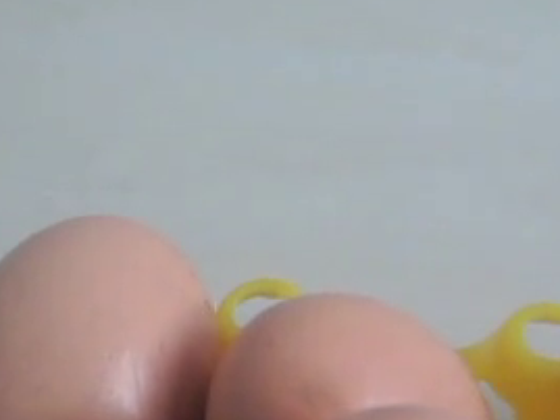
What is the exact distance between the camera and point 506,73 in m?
0.259

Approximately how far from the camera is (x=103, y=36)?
0.291m

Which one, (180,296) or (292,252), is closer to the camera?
(180,296)

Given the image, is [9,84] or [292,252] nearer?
[292,252]

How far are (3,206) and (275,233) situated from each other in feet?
0.226

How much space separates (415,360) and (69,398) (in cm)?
4.9

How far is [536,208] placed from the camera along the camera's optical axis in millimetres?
233

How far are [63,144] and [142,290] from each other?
119mm

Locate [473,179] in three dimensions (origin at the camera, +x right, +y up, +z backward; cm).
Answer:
(4.6, 0.7, -24.1)

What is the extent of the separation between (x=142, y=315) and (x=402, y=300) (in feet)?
0.275

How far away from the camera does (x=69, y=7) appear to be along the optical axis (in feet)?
0.984

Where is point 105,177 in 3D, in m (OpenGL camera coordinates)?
(-0.043, 0.008, -0.260)

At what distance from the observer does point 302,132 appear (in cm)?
25.9

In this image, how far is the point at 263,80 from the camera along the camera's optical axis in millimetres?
271

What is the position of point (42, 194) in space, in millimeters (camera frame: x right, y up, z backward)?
(-58, 4, -260)

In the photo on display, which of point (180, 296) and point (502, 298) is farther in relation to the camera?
point (502, 298)

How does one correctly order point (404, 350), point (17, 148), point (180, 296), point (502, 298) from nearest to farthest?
point (404, 350), point (180, 296), point (502, 298), point (17, 148)

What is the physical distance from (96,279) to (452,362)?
0.180ft

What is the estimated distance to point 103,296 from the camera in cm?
15.6

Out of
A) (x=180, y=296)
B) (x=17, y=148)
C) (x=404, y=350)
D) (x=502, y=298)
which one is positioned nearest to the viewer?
(x=404, y=350)

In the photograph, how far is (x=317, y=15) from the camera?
283 mm

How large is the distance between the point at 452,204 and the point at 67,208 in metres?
0.093

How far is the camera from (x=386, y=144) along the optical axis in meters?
0.251
